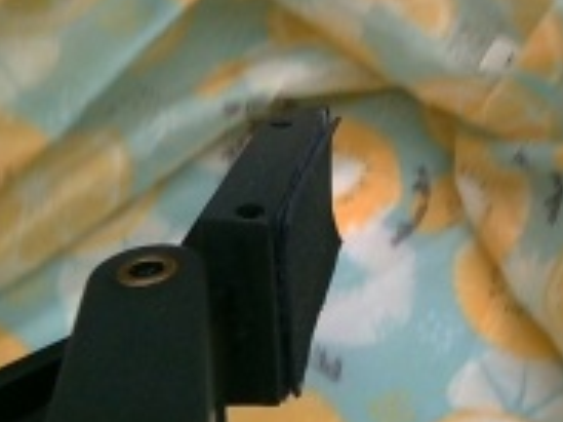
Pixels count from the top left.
The depth at the surface at (x=521, y=115) is 17.5 centimetres.
Depth comparison of the surface at (x=383, y=97) and the surface at (x=189, y=331): the farther is the surface at (x=383, y=97).
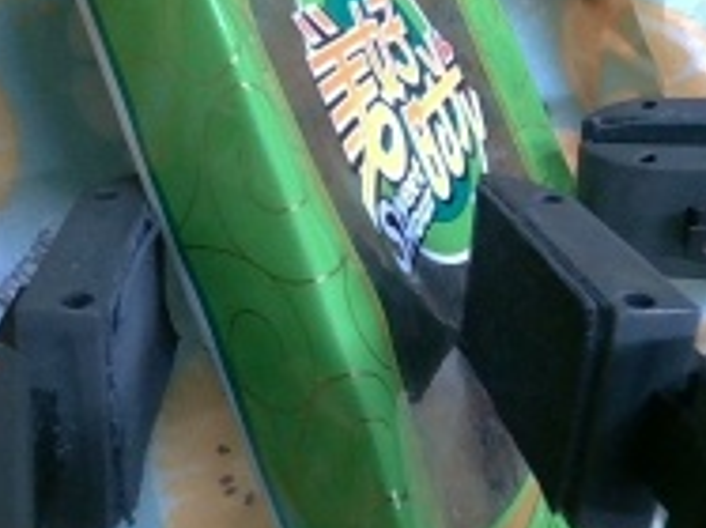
The depth at the surface at (x=277, y=96) is 8.3 centimetres.
Depth comparison of the surface at (x=251, y=179) and the surface at (x=530, y=5): the farther is the surface at (x=530, y=5).
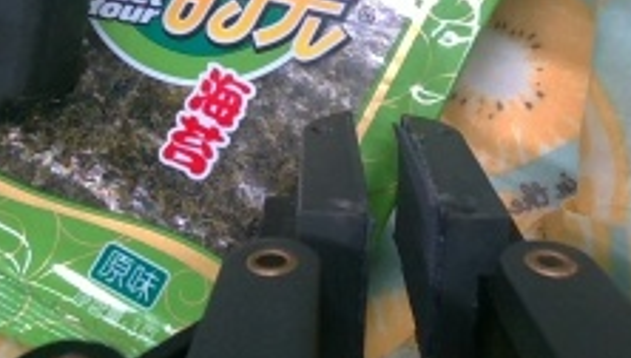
The depth at the surface at (x=424, y=322) is 8.0 centimetres.
Depth comparison of the surface at (x=345, y=240) and the surface at (x=140, y=78): the farther is the surface at (x=140, y=78).
